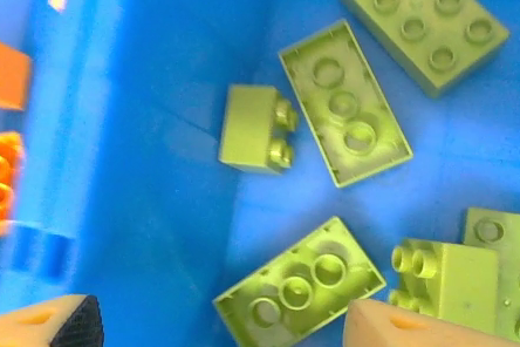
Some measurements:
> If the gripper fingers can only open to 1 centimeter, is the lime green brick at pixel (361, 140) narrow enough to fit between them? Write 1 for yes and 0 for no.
0
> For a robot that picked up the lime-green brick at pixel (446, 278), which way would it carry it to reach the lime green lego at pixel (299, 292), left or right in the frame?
Left.
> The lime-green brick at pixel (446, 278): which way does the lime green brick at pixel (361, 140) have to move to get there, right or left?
Right.
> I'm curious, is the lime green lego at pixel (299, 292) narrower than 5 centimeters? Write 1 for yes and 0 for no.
1
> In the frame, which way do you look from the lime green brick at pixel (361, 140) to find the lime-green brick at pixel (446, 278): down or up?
Down.
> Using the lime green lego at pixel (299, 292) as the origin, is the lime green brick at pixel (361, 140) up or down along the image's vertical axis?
Up.
